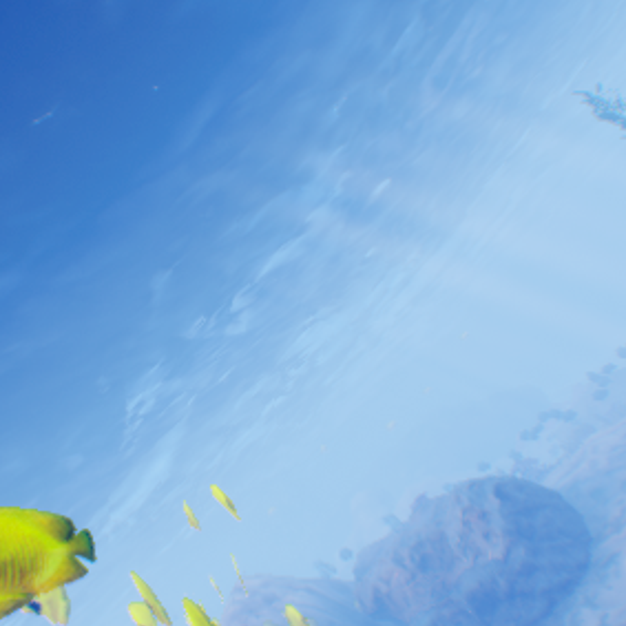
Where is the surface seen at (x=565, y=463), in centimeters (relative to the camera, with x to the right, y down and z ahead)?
(722, 451, 2225)

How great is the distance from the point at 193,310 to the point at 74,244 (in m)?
8.21

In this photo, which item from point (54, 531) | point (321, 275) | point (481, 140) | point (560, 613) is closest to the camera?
point (54, 531)

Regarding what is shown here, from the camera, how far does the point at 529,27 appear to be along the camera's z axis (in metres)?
28.4

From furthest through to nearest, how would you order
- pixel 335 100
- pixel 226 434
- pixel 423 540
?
pixel 226 434
pixel 335 100
pixel 423 540

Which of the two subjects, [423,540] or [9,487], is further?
[9,487]

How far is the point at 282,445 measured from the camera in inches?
2346

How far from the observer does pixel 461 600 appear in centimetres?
1578

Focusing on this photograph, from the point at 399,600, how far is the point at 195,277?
10403 mm

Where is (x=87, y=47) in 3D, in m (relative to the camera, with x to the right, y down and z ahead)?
(-3.68, -4.27, 11.15)

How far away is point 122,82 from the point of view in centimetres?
1241

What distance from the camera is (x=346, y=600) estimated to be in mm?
20783

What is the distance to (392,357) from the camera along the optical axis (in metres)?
71.2

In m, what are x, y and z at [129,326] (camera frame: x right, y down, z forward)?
(-5.35, 0.40, 19.75)

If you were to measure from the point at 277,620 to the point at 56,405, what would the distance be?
8705 millimetres

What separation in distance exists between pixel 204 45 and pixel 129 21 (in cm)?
227

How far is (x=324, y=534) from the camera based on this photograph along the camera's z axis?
2347 inches

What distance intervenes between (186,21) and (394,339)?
51850 mm

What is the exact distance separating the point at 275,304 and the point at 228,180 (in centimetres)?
1128

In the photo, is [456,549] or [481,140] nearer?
[456,549]

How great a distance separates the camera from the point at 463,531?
53.6ft

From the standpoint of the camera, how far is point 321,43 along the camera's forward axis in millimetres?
17017
